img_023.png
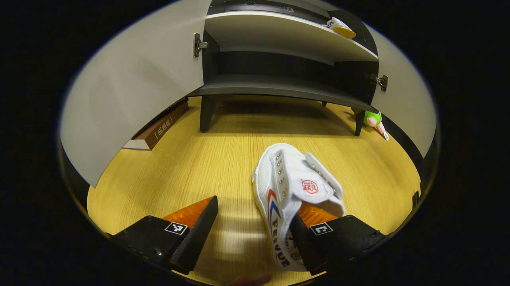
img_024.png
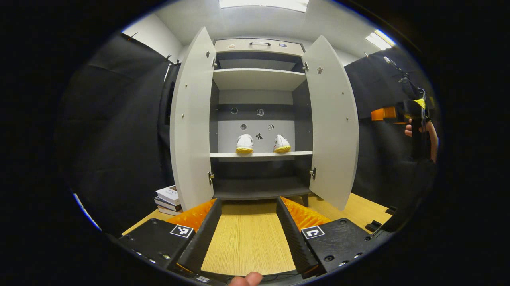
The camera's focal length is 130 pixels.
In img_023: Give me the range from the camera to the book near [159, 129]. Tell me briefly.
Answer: Looks like 27.3 cm.
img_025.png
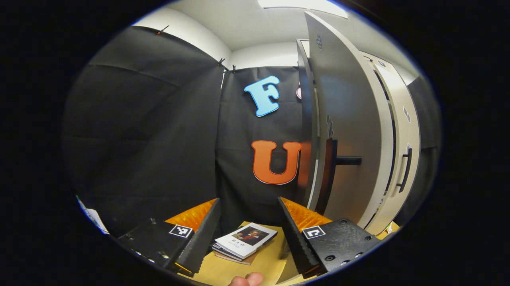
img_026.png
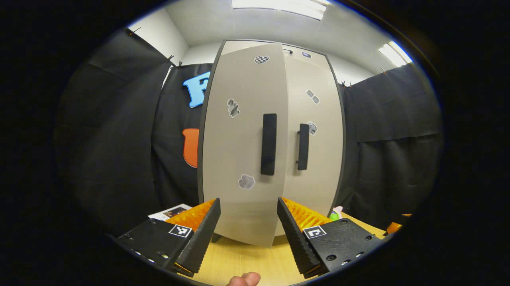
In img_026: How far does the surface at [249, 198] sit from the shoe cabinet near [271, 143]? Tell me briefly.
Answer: I get 17.5 cm.
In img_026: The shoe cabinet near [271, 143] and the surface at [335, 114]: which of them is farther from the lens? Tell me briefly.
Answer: The surface at [335, 114], by depth.
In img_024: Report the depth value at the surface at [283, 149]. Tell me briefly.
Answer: I'd estimate 48.3 cm.
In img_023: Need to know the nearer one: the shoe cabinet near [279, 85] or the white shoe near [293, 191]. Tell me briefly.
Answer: The white shoe is closest.
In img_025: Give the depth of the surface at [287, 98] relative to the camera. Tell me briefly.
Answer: The surface at [287, 98] sits about 82.3 cm away.
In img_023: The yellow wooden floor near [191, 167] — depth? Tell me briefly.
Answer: It's roughly 21.7 cm from the lens.
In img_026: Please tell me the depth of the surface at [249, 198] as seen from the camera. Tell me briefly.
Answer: 30.9 cm or so.
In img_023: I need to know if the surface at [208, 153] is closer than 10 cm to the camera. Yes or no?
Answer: no
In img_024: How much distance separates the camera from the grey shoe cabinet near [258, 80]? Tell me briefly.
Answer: Looks like 59.0 cm.
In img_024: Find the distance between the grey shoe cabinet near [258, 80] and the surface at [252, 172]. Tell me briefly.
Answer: Somewhere around 64.4 cm.
